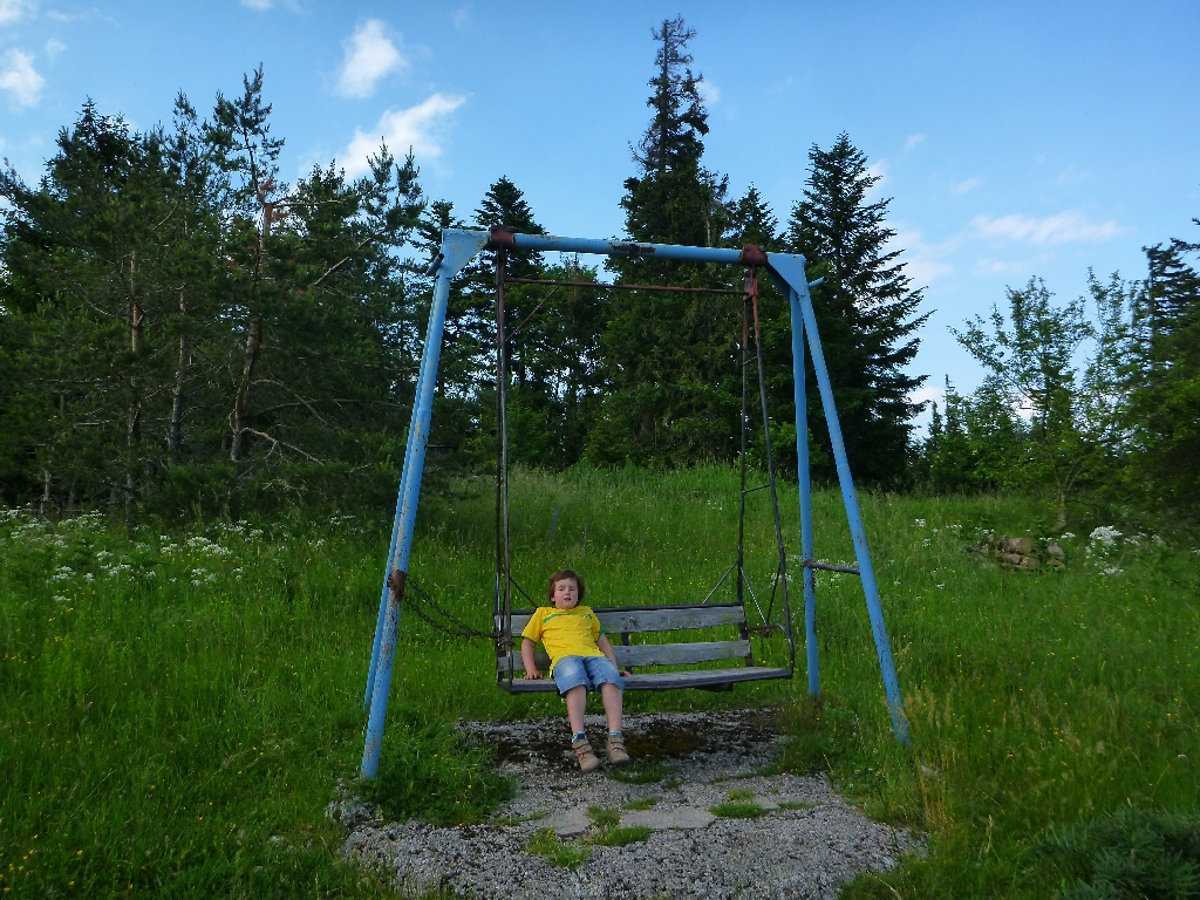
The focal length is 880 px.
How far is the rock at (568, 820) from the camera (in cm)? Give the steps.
Opposite edges: (545, 825), (587, 808)
Physical span ≈ 19.4 cm
Apparent span = √((587 - 545)² + (825 - 808)²) = 45 px
Depth = focal length · physical span / apparent span = 880 · 19.4 / 45 = 379.4 cm
